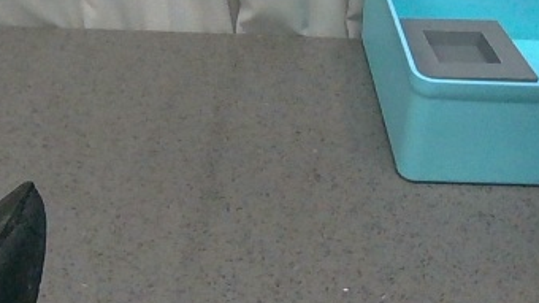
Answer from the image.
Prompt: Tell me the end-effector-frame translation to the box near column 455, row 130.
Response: 143 millimetres to the right, 190 millimetres down, 295 millimetres forward

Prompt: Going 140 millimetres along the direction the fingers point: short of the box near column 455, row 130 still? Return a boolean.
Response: true

